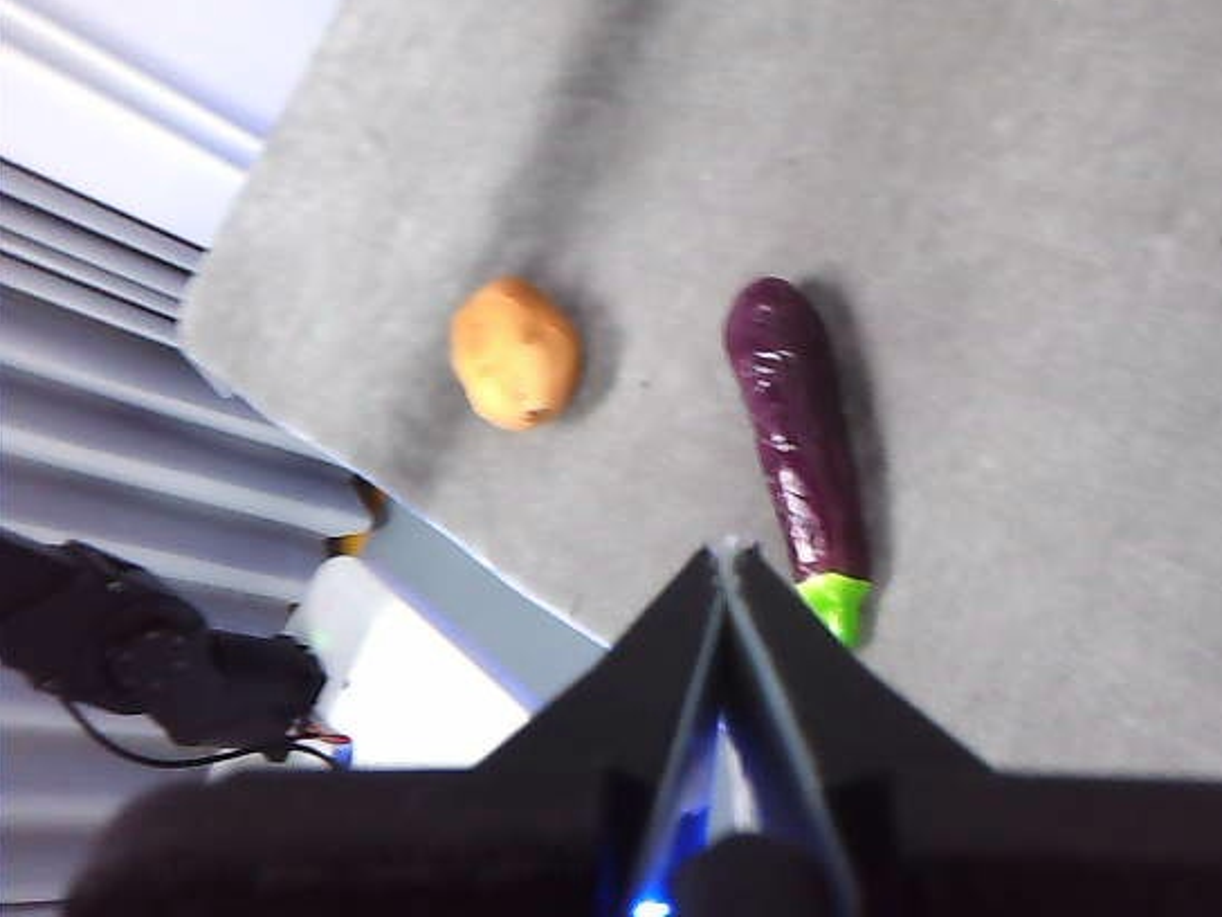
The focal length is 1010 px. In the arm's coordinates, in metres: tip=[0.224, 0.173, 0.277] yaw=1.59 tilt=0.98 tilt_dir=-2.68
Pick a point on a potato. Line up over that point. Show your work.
Potato: at (517, 351)
Spot straight below the gripper: (1162, 777)
Error right in the image ≈ -0.261 m
Error up in the image ≈ 0.205 m
Image right, in the arm's axes = (cos(yaw), sin(yaw)) = (cos(1.59), sin(1.59)) = (-0.019, 1.000)
Image up, in the arm's axes = (-sin(yaw), cos(yaw)) = (-1.000, -0.019)
Move = error right × image right + error up × image up = -0.261 × (-0.019, 1.000) + 0.205 × (-1.000, -0.019) = (-0.200, -0.265) m
Target = tip + move = (0.224, 0.173) + (-0.200, -0.265) = (0.024, -0.092) m
Length of the move = √((-0.200)² + (-0.265)²) = 0.332 m
Lined up before moving (within 0.02 m)? 0.332 ≥ 0.02, so no
